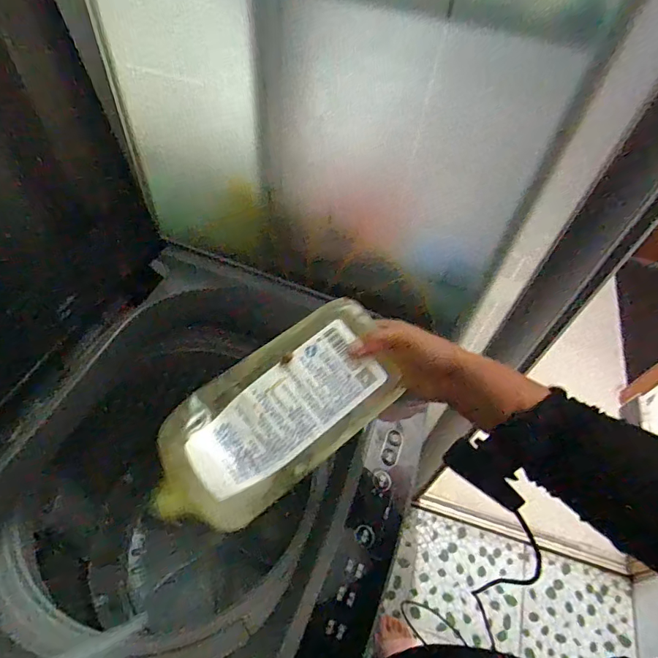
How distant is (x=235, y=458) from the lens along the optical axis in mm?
366

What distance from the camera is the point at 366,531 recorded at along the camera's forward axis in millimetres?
469

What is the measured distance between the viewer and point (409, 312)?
69.7cm

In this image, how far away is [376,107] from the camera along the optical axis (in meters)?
0.552

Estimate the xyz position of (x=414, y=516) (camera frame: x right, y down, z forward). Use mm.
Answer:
(240, 528, 1274)

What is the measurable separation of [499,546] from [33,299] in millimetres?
1268

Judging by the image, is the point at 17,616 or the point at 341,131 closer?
the point at 17,616

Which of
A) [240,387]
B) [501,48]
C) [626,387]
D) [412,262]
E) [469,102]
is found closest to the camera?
[240,387]

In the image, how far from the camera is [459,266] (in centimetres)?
64.7

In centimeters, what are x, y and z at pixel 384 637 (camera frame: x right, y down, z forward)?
(13.4, 74.8, 109.8)

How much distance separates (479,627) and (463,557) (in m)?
0.161

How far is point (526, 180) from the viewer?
1.714ft

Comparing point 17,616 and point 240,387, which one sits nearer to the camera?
point 240,387

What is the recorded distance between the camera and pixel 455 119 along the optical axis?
0.522m

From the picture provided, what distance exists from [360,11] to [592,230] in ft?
1.188

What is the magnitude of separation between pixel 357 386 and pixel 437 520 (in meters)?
1.052

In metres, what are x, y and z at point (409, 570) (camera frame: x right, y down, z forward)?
(0.213, 0.644, 1.205)

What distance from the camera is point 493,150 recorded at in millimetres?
523

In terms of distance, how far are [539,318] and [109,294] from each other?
0.590m

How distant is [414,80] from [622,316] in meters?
1.353

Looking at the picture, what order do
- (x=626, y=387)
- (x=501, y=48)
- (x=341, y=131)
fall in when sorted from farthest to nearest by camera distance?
1. (x=626, y=387)
2. (x=341, y=131)
3. (x=501, y=48)

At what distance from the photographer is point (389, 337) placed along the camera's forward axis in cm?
37.9

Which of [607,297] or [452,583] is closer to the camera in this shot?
[452,583]
